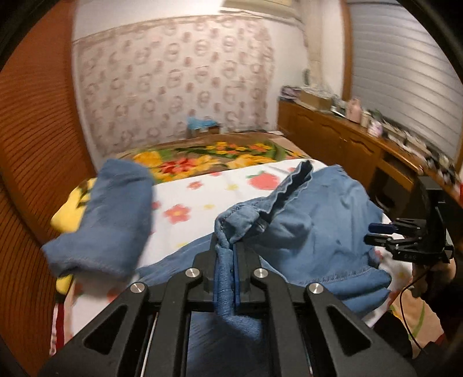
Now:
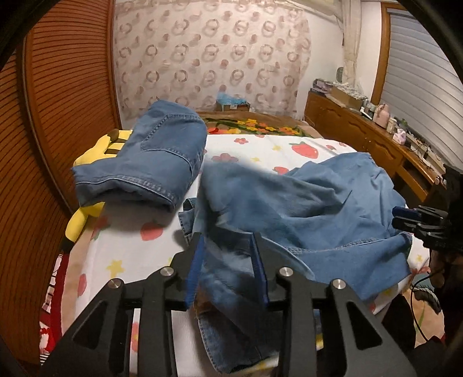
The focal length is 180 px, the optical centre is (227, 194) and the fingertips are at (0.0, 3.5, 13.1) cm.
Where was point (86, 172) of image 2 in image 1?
[54, 251]
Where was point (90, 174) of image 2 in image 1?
[57, 252]
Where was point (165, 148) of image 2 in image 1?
[113, 219]
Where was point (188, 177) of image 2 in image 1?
[136, 246]
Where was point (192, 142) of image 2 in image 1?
[137, 207]
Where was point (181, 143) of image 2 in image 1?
[127, 212]
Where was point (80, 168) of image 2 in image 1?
[49, 247]
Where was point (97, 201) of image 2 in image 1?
[69, 274]
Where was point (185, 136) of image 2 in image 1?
[131, 199]
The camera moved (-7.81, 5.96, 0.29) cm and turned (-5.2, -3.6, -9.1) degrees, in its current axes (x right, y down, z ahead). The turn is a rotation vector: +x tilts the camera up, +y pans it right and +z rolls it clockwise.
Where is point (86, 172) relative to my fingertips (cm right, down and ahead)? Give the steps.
In image 1: (54, 251)
Lens distortion: too large to triangulate
Estimated depth: about 19.0 cm
Right of the camera: about -19.5 cm
Down from the camera: about -3.0 cm
From the fingertips = (right, down, depth) - fingertips = (-19.5, -3.0, 19.0) - (0.0, 3.5, 13.1) = (-19.5, -6.5, 5.9) cm
Between the fingers? no
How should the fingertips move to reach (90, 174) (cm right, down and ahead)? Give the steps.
In image 1: (57, 252)
Lens distortion: too large to triangulate
Estimated depth: about 19.1 cm
Right of the camera: about -18.6 cm
Down from the camera: about -2.8 cm
From the fingertips = (right, down, depth) - fingertips = (-18.6, -2.8, 19.1) - (0.0, 3.5, 13.1) = (-18.6, -6.3, 6.0) cm
Between the fingers? no
